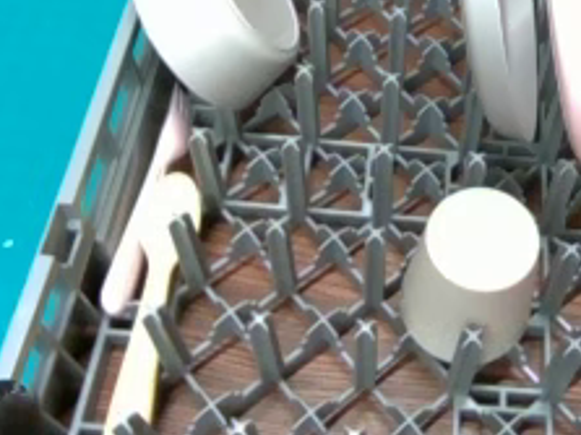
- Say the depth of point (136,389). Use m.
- approx. 0.482 m
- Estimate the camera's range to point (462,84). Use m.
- approx. 0.583 m
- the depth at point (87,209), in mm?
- approx. 509 mm
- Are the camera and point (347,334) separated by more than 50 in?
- no
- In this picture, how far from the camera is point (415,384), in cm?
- approx. 49.6 cm
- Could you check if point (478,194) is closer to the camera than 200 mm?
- no
